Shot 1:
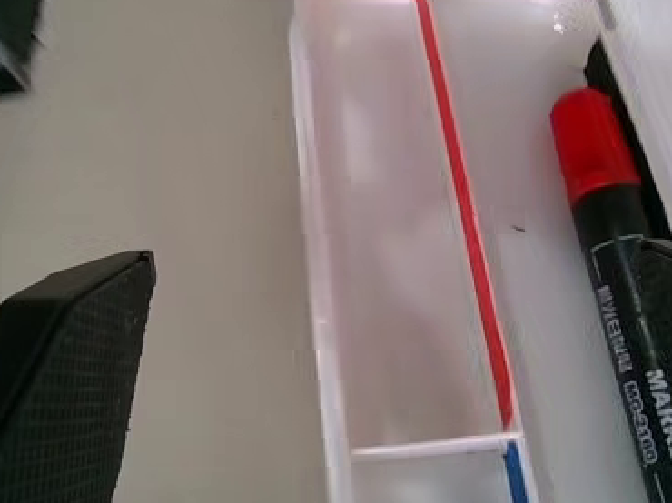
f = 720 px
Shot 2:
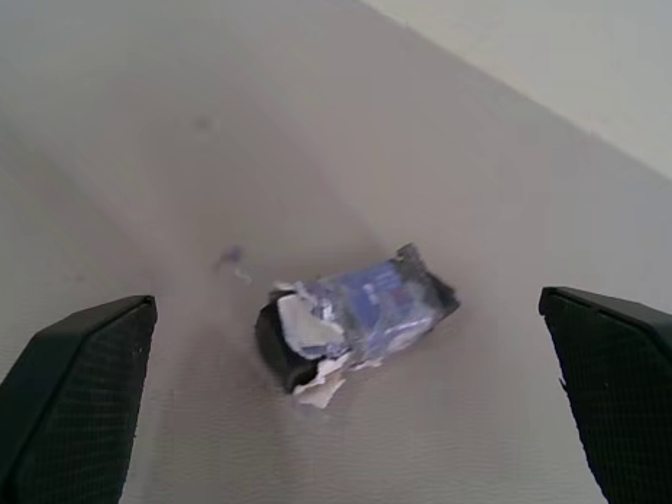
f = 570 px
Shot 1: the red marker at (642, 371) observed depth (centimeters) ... 16
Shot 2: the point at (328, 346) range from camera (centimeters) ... 11
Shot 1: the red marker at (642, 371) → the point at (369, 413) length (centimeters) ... 6
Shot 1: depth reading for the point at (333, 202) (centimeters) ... 19
